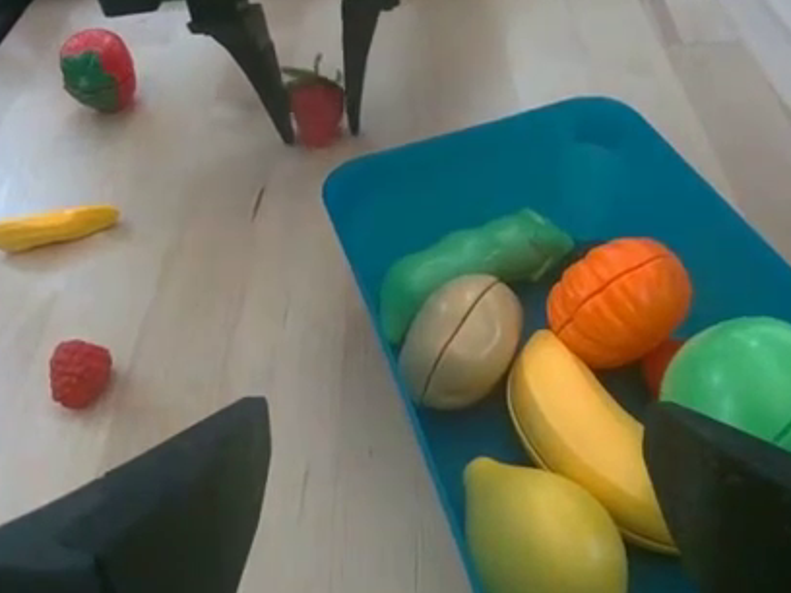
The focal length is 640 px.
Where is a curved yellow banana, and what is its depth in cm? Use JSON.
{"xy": [580, 433], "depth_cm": 20.6}
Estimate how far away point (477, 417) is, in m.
0.245
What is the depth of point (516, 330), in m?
0.233
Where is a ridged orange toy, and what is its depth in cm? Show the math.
Pixel: (619, 299)
Edges: (570, 349), (669, 251)
Apparent size = sqrt((669 - 570)^2 + (349 - 251)^2) = 139 px
True size ≈ 5.0 cm
Distance from the camera = focal length * true size / apparent size = 640 * 5.0 / 139 = 23.0 cm
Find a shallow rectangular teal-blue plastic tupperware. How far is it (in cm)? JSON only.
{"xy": [574, 161], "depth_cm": 26.1}
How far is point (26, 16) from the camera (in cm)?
52.2
